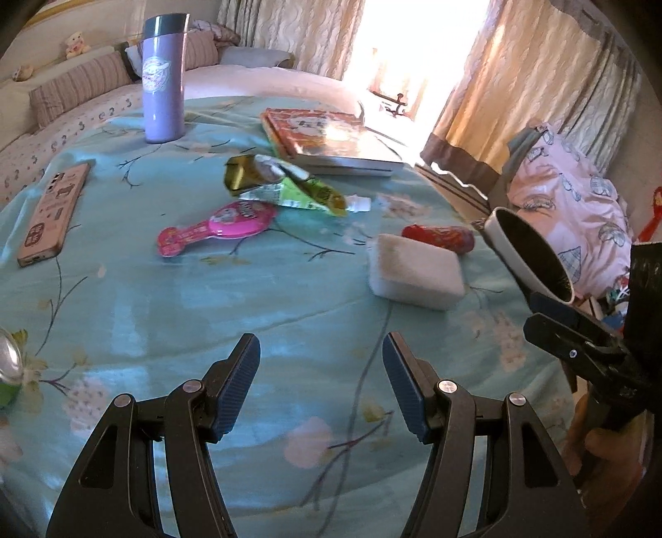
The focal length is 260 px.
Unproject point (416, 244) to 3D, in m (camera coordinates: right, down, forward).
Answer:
(0.081, -0.023, 0.202)

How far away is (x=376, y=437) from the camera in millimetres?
129

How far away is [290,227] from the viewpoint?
0.733 ft

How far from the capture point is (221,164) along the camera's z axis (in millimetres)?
255

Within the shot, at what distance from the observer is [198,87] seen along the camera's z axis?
978 millimetres

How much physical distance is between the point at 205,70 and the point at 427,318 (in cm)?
188.4

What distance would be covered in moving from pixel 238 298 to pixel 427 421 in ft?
0.46

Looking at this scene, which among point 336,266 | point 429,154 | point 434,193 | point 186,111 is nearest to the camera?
point 336,266

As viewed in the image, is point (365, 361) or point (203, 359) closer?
point (203, 359)

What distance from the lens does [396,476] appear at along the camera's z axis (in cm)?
11.3

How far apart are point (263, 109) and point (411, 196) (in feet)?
1.07

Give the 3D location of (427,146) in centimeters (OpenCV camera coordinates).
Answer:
(81.9, -94.3, 163.2)

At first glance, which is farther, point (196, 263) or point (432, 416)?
point (196, 263)

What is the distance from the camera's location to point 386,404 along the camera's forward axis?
0.471ft

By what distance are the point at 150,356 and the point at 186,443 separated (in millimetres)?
105

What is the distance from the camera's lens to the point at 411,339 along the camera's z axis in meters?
0.18

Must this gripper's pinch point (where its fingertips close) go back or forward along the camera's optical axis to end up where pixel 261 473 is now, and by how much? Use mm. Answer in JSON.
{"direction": "back", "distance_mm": 26}

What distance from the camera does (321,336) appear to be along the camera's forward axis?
16.7 cm

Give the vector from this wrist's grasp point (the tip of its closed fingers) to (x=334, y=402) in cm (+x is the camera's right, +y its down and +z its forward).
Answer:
(1.0, 4.4, 0.9)

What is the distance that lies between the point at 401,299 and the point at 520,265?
0.20m

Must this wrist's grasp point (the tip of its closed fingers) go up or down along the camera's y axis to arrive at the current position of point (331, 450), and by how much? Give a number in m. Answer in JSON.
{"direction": "down", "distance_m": 0.067}

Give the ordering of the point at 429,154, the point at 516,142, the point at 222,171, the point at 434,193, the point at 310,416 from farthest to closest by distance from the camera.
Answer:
the point at 429,154 > the point at 516,142 > the point at 434,193 > the point at 222,171 > the point at 310,416

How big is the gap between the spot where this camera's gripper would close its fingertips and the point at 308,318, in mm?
44

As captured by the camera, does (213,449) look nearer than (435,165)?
Yes

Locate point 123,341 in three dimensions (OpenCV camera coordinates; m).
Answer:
(-0.128, 0.045, 0.127)

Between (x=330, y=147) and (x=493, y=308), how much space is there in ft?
0.85

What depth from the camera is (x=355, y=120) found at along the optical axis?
37.7cm
